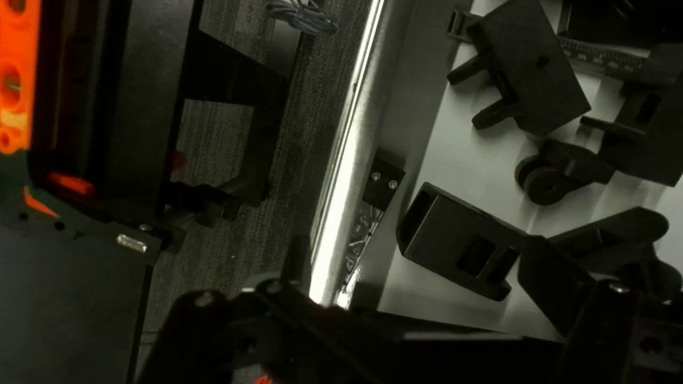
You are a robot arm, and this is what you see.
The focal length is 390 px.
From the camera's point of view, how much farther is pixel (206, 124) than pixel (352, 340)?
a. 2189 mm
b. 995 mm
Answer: b. 995 mm
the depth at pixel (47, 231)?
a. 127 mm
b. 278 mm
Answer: b. 278 mm
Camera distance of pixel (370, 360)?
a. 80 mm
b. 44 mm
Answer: a. 80 mm
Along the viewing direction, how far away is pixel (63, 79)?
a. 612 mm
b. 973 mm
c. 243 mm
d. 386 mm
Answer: c. 243 mm
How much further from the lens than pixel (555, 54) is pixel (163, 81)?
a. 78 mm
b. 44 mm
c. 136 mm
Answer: b. 44 mm
